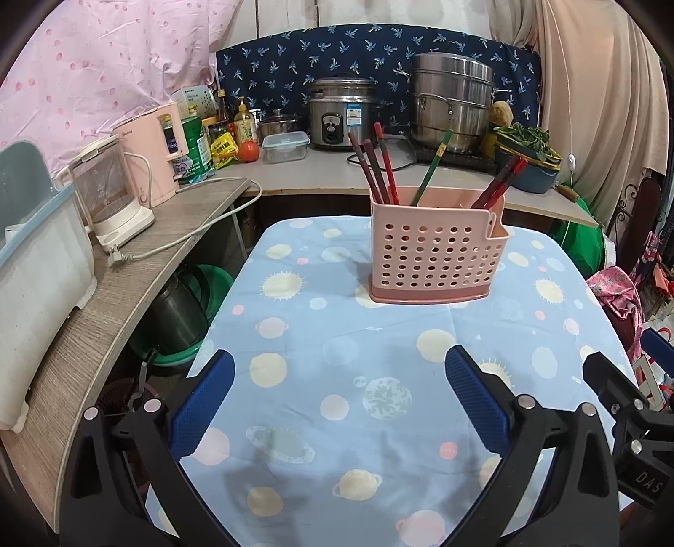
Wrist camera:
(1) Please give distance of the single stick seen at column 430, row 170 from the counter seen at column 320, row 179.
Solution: About 15.3 inches
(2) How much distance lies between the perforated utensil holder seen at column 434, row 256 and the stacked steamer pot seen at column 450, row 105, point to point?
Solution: About 22.4 inches
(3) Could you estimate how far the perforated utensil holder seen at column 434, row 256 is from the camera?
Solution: About 11.8 inches
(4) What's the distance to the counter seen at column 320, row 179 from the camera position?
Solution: About 24.6 inches
